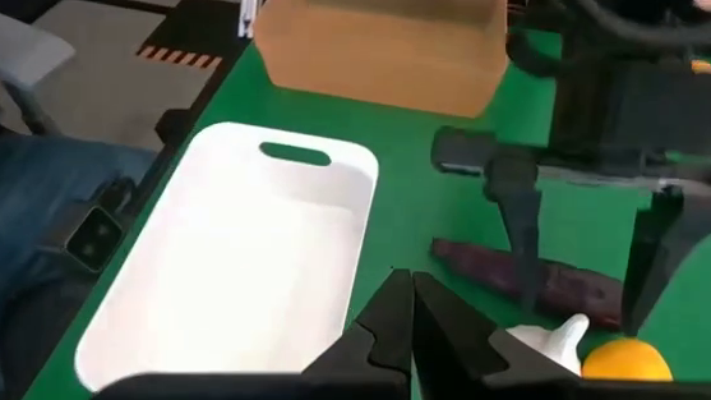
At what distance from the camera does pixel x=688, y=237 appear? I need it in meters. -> 0.197 m
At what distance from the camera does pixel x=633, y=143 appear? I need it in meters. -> 0.160 m
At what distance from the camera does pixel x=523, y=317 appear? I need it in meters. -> 0.316 m
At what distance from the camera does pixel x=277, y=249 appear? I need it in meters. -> 0.347 m
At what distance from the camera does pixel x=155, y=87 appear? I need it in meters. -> 1.623 m
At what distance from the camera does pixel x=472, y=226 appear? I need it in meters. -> 0.364 m
